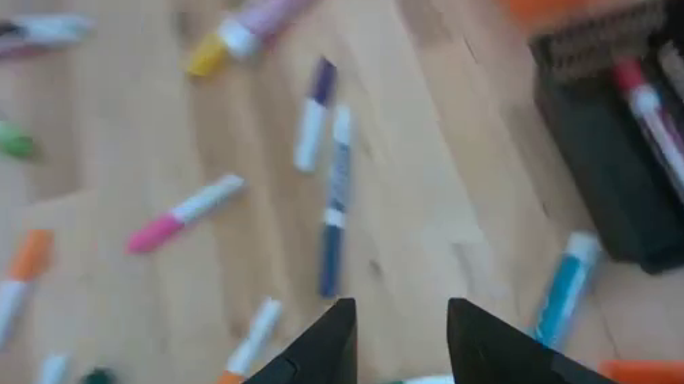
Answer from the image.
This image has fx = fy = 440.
> Taking the top-left corner as the origin, which would have the maximum y pixel coordinate, the red marker at pixel (664, 126) or the dark blue marker at pixel (330, 248)?
the dark blue marker
> To stop the dark blue marker at pixel (330, 248) from being pushed sideways into the red marker at pixel (664, 126), which side of the dark blue marker at pixel (330, 248) should a stopper go on, left or right, as the camera sees it?
right
> Would a person facing the camera need to reach to their left to get the red marker at pixel (664, 126)?
yes
> In top-left-origin pixel coordinates, would checking whether the y of the red marker at pixel (664, 126) is below the y of the dark blue marker at pixel (330, 248) numerically return true?
yes
